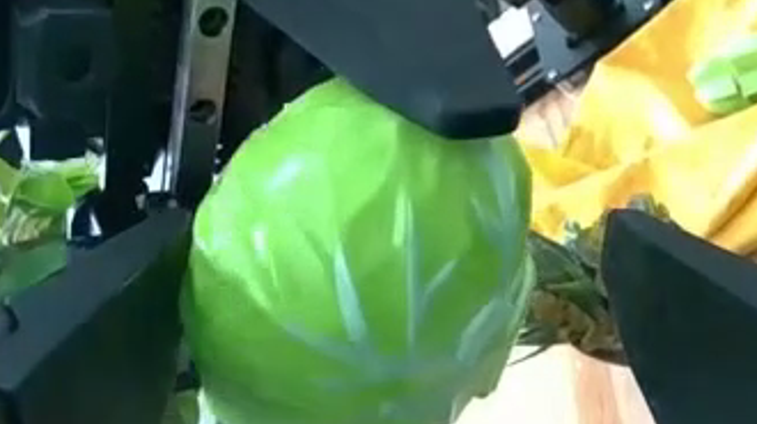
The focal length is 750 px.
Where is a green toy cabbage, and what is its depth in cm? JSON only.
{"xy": [359, 285], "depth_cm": 8.3}
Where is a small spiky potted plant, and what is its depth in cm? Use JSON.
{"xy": [567, 319], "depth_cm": 44.9}
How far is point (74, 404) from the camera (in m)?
0.068
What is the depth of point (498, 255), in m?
0.091
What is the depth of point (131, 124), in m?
0.151
